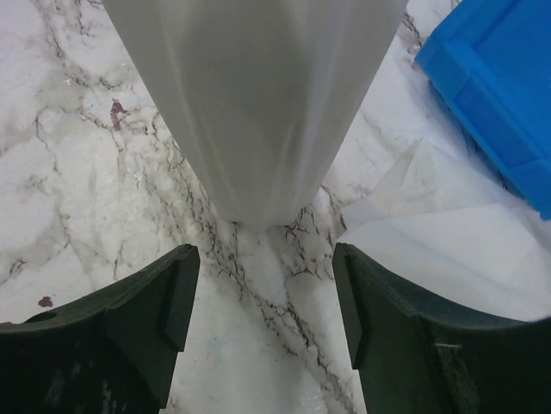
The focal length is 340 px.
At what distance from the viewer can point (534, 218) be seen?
236 mm

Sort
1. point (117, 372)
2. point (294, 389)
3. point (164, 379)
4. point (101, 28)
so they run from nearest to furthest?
1. point (117, 372)
2. point (164, 379)
3. point (294, 389)
4. point (101, 28)

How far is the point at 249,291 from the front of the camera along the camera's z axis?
238 millimetres

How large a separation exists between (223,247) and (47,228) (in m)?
0.128

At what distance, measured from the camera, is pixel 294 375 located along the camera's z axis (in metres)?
0.227

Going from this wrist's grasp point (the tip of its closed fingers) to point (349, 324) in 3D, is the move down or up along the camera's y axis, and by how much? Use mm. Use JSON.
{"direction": "down", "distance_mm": 24}

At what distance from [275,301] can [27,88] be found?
257 mm

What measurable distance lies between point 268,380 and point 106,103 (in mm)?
242

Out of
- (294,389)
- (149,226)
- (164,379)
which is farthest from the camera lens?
(149,226)

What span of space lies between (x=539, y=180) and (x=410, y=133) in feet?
0.309

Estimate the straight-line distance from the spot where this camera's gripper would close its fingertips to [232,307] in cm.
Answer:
10.3

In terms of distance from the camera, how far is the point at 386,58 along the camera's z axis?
289 mm

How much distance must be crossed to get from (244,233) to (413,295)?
0.170 metres

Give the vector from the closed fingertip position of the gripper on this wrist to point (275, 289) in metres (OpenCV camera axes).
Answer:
(0.004, 0.037, 0.090)

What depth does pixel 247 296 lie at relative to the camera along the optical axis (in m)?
0.238

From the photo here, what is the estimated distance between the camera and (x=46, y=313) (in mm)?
79

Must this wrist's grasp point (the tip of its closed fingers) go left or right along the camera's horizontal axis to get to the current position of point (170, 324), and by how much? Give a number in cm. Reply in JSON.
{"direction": "left", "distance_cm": 3.0}

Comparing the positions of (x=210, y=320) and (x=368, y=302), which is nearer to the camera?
(x=368, y=302)

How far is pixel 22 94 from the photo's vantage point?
26.5 cm

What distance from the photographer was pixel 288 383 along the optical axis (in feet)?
0.741

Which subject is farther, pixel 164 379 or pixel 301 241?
pixel 301 241

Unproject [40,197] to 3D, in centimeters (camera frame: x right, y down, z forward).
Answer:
(-17.6, -0.9, 24.7)

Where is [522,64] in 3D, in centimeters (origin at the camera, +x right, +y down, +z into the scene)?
(21.0, -12.5, 28.7)

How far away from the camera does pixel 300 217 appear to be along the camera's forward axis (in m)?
0.252

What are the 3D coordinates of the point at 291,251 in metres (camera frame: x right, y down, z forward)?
(0.010, 0.030, 0.246)

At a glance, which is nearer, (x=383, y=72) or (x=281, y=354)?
(x=281, y=354)

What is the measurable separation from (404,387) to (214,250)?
18.8 centimetres
